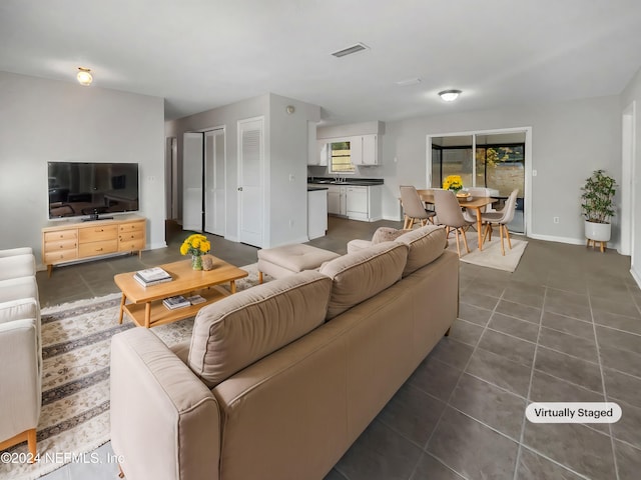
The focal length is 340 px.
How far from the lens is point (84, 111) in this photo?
15.0 feet

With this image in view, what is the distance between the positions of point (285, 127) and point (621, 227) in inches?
207

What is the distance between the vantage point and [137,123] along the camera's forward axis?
16.6ft

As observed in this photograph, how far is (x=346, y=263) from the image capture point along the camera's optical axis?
149cm

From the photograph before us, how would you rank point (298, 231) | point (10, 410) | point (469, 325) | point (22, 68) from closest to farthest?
point (10, 410)
point (469, 325)
point (22, 68)
point (298, 231)

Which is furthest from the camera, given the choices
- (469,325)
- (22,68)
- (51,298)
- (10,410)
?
(22,68)

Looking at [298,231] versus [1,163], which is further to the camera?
[298,231]

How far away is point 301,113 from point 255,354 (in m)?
5.21

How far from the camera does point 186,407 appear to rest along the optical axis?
0.82m

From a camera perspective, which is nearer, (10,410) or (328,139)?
(10,410)

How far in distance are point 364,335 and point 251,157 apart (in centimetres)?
469

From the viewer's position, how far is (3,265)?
2.51 metres

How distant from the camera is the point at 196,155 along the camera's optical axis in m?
6.81

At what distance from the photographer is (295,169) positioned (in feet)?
18.4

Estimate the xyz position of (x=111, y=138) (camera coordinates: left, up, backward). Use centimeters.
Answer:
(299, 145, -482)

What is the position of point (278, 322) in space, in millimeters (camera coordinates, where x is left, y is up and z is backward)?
(137, -272, -1108)

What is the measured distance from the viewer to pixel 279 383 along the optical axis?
3.32 feet

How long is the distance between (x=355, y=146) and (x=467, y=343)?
6.75 meters

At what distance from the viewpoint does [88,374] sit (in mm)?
2037

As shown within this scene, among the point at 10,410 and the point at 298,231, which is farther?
the point at 298,231

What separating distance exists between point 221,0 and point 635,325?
13.2ft

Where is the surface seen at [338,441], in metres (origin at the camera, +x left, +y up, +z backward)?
(-0.07, -0.77, -1.28)

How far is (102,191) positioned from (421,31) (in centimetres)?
444
